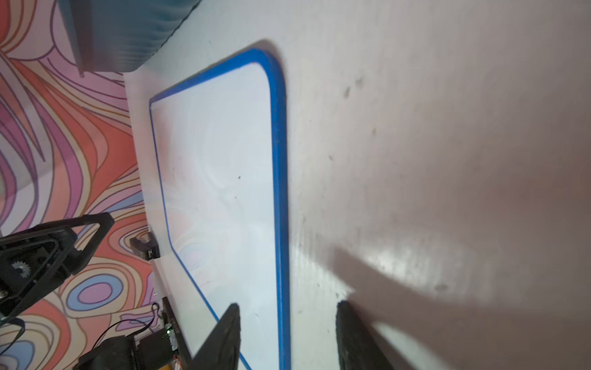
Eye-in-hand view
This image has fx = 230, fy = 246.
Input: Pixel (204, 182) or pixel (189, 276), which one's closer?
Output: pixel (204, 182)
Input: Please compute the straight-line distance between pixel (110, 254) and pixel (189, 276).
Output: 0.471 metres
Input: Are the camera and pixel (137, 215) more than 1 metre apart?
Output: no
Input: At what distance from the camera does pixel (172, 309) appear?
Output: 0.495 metres
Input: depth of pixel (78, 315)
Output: 0.608 metres
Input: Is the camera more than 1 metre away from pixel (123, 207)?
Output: no
